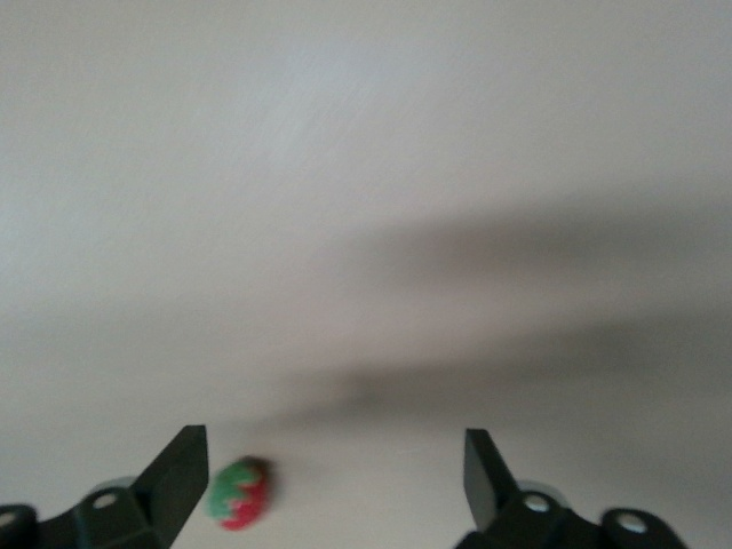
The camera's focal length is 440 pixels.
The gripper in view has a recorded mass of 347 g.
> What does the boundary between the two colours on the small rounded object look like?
It is a jagged, zigzag edge, like the leafy cap on a strawberry.
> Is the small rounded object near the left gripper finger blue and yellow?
No, the small rounded object near the left finger is red and green.
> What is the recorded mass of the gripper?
The gripper's recorded mass is 347 g.
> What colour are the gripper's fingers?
Black
> Pixel column 628, row 188 or pixel column 224, row 454, which one's closer?
pixel column 628, row 188
